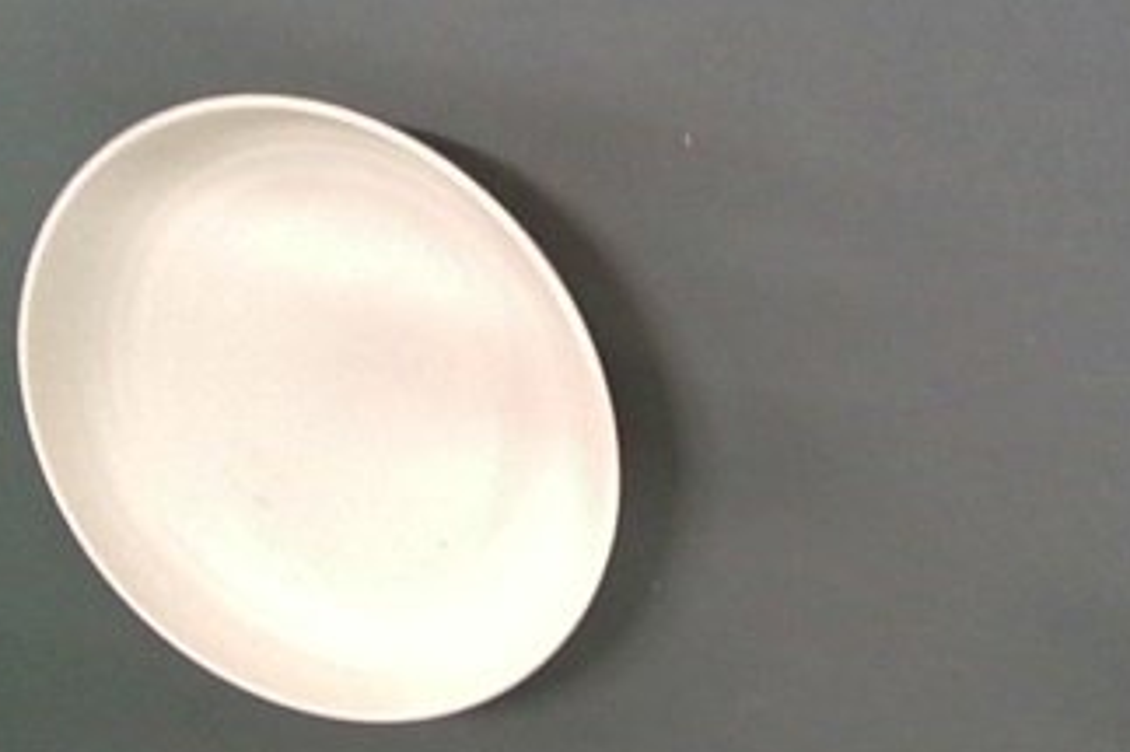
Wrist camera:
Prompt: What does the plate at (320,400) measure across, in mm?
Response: 195

